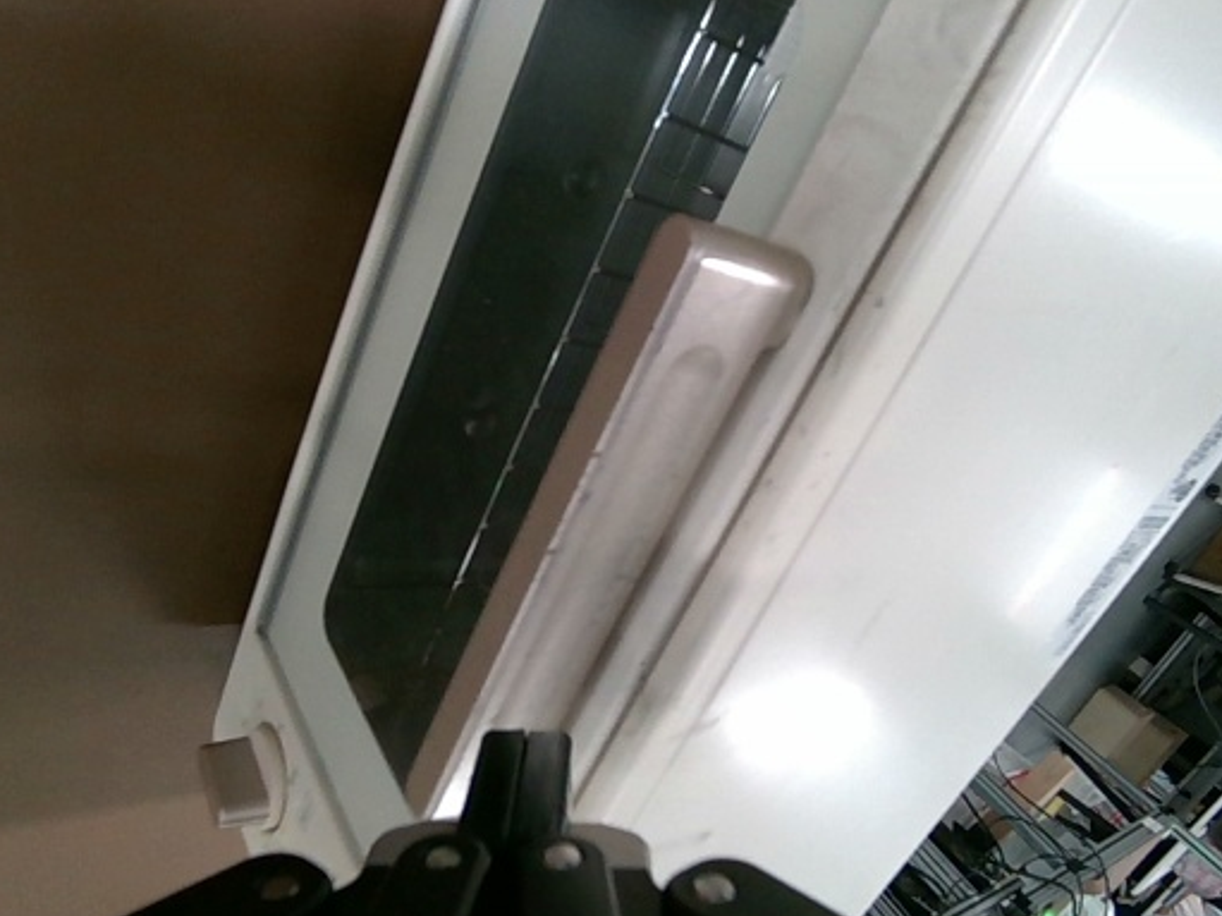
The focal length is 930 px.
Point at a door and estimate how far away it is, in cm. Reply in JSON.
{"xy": [422, 388], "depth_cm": 26.3}
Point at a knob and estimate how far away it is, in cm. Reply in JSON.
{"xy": [240, 776], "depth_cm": 31.5}
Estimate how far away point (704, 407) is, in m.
0.159
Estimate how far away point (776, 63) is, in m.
0.168
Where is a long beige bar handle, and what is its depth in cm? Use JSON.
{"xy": [622, 486], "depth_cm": 16.2}
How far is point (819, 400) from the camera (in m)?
0.154
